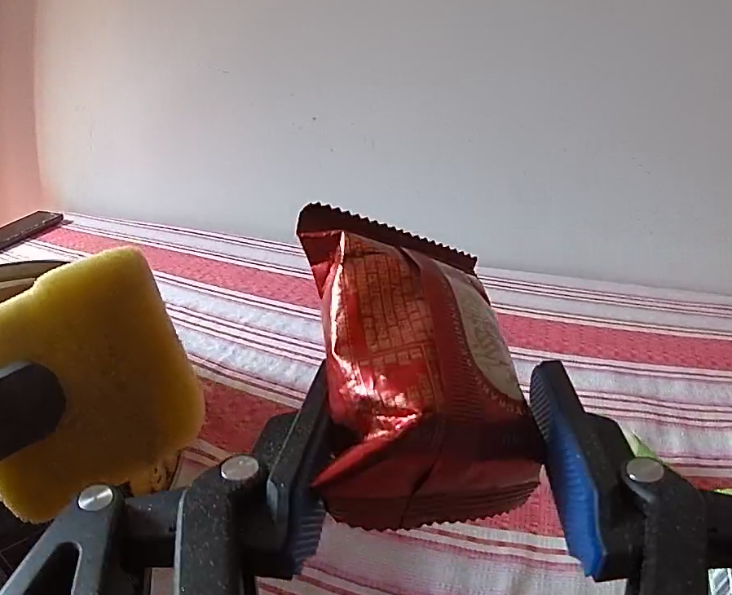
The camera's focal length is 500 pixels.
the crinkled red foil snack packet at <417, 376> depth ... 9.3 cm
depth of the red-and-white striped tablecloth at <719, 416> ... 26.0 cm
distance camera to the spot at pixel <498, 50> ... 40.4 cm
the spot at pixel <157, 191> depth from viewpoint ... 60.4 cm
